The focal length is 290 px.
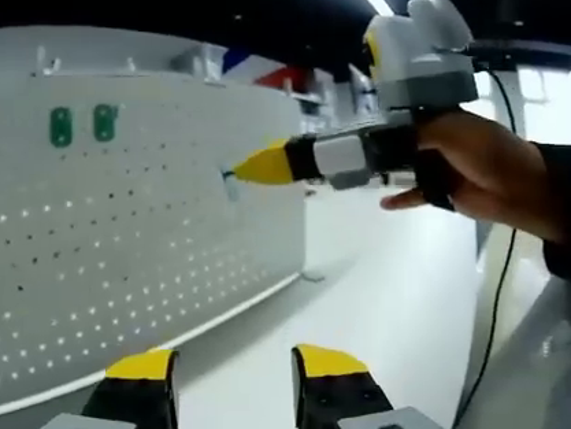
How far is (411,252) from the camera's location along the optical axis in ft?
2.327

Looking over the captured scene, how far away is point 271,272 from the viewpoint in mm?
544

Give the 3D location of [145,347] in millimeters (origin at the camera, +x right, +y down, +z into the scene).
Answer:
(-183, 184, 333)

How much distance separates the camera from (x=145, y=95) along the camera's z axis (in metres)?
0.304

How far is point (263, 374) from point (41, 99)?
0.408 metres

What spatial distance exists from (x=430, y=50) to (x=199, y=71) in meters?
2.820

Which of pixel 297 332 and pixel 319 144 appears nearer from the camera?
pixel 319 144

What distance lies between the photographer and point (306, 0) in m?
2.723

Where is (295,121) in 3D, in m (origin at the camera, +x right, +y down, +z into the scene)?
(0.023, -0.184, 0.560)

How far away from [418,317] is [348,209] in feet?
2.851

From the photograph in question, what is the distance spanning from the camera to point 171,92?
1.096 ft

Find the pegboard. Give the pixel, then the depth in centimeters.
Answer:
(82, 125), 24.6 centimeters

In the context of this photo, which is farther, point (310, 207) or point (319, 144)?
point (310, 207)

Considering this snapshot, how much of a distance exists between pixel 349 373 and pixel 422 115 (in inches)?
5.72

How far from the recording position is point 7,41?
132.2cm

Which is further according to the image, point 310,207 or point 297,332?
point 310,207

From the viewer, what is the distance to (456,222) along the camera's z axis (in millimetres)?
956

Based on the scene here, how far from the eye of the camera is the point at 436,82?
146 millimetres
